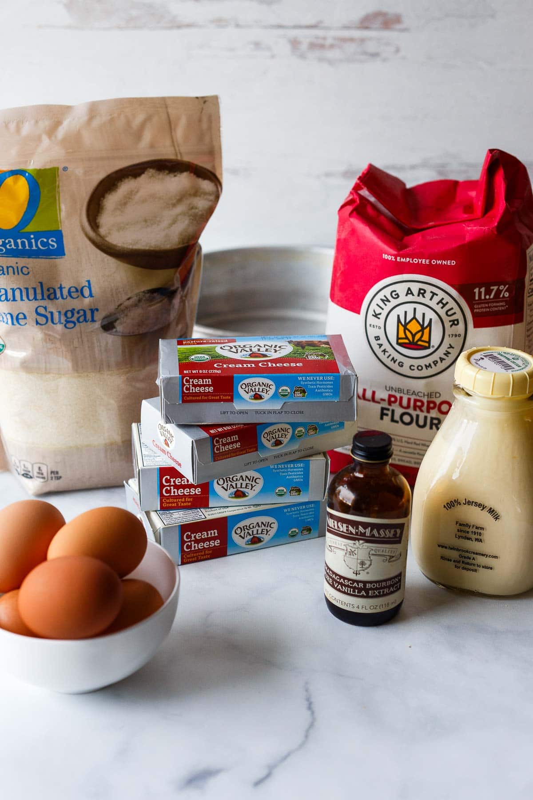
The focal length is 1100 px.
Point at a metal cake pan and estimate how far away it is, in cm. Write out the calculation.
Position in the image: (264, 291)
Endpoints: (198, 304), (329, 280)
Span in pixels = sqrt((329 - 198)^2 + (304 - 280)^2) = 133 px
Actual span ≈ 13.3 cm
Distance from the camera = focal length * actual span / span in pixels = 1100 * 13.3 / 133 = 110.0 cm
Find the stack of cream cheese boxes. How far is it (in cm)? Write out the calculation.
Position in the image: (240, 442)
Endpoints: (158, 541), (329, 336)
Span in pixels = sqrt((329 - 158)^2 + (541 - 336)^2) = 267 px
Actual span ≈ 17.6 cm
Distance from the camera = focal length * actual span / span in pixels = 1100 * 17.6 / 267 = 72.5 cm
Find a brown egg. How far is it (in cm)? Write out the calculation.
Position in the image: (70, 598)
Endpoints: (18, 606), (121, 589)
Span in pixels = sqrt((121 - 18)^2 + (606 - 589)^2) = 104 px
Actual span ≈ 5.5 cm
Distance from the camera = focal length * actual span / span in pixels = 1100 * 5.5 / 104 = 58.2 cm
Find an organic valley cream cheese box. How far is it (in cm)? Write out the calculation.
Position in the image: (235, 442)
Endpoints: (147, 444), (350, 441)
Span in pixels = sqrt((350 - 147)^2 + (444 - 441)^2) = 203 px
Actual span ≈ 13.2 cm
Distance from the camera = focal length * actual span / span in pixels = 1100 * 13.2 / 203 = 71.5 cm
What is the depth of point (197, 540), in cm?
73.8
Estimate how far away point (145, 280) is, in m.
0.801
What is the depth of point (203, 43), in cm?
110.2
